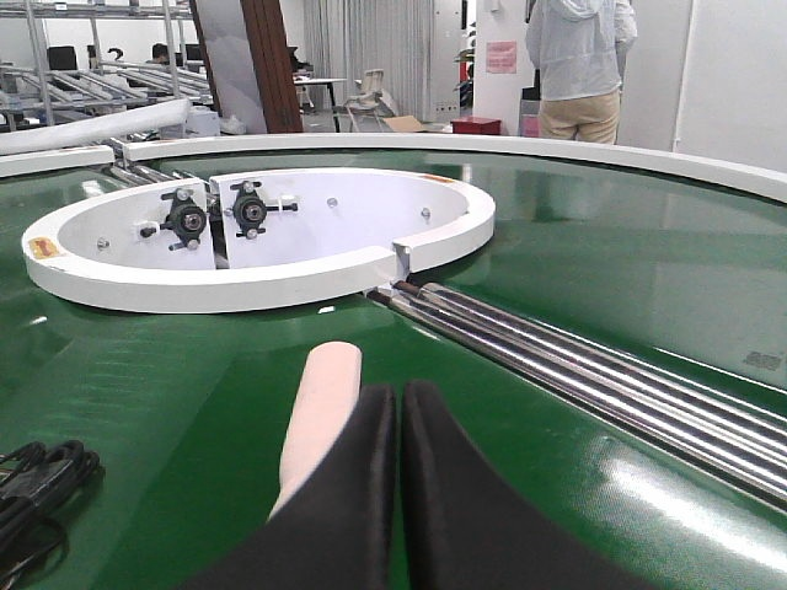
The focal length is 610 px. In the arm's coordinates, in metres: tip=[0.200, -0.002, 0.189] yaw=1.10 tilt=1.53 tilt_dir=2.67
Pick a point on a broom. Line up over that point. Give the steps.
Broom: pixel (319, 418)
Where the gripper would land: below the picture
Error right in the picture ~ -0.040 m
Error up in the picture ~ 0.184 m
Picture right, in the arm's axes = (cos(yaw), sin(yaw)) = (cos(1.10), sin(1.10)) = (0.454, 0.891)
Picture up, in the arm's axes = (-sin(yaw), cos(yaw)) = (-0.891, 0.454)
Move = error right * picture right + error up * picture up = -0.040 * (0.454, 0.891) + 0.184 * (-0.891, 0.454) = (-0.182, 0.048) m
Target = tip + move = (0.200, -0.002) + (-0.182, 0.048) = (0.018, 0.046) m
Distance to move = sqrt((-0.182)**2 + 0.048**2) = 0.188 m
Already lined up (within 0.02 m)? 0.188 >= 0.02, so no
